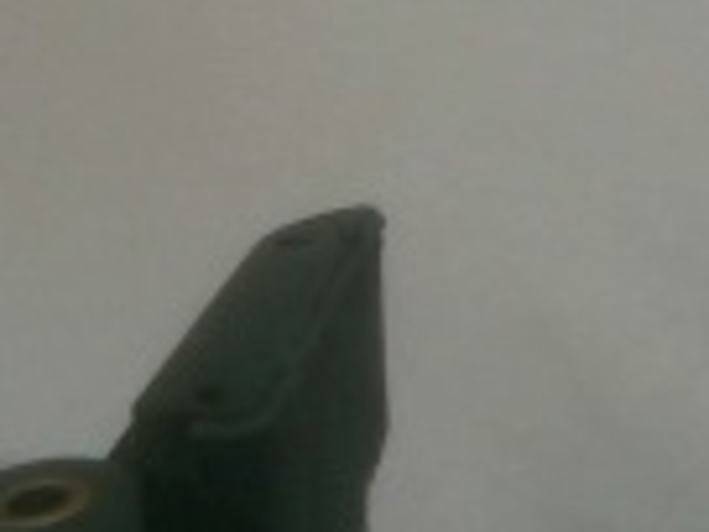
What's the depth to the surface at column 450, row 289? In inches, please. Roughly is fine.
7 in
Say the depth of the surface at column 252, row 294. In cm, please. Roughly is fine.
8 cm
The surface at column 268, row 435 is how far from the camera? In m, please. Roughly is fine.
0.07 m
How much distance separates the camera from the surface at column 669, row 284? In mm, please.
179 mm
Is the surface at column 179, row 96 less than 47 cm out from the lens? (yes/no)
yes
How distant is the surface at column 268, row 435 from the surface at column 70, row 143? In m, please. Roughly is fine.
0.16 m
